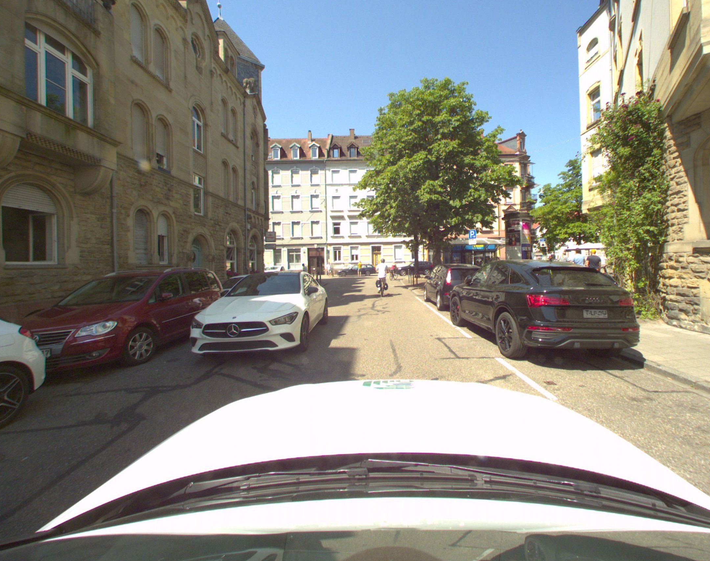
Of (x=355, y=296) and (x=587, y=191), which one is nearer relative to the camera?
(x=355, y=296)

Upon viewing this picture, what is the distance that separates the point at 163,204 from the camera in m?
13.5

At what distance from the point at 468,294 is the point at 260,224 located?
20.5 meters

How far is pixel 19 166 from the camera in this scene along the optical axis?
8.37 meters

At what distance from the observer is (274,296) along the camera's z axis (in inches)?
236

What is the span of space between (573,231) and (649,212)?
19.7 metres

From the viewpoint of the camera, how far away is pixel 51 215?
1150 cm

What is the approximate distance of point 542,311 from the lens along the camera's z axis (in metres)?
4.38

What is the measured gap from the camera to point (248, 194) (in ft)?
72.3

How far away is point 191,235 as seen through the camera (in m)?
15.7

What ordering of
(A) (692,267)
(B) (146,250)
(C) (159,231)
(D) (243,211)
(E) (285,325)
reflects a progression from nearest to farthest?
(E) (285,325) → (A) (692,267) → (B) (146,250) → (C) (159,231) → (D) (243,211)

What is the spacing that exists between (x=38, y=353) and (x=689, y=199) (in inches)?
429

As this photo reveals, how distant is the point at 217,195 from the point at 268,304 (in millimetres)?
14832

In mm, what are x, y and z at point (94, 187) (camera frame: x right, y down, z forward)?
(-7530, -2691, 9867)

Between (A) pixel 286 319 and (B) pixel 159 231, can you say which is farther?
(B) pixel 159 231

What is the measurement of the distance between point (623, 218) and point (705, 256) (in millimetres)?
1994

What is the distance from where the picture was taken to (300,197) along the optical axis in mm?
43792

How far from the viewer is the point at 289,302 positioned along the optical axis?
5.67 meters

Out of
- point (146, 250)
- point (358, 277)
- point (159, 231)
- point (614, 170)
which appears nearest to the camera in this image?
point (614, 170)

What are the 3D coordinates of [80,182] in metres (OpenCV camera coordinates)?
(-7.88, -2.83, 9.82)

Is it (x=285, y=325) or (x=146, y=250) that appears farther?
(x=146, y=250)

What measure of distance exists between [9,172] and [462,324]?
450 inches

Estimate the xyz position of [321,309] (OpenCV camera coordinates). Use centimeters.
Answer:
(-76, 67, 783)
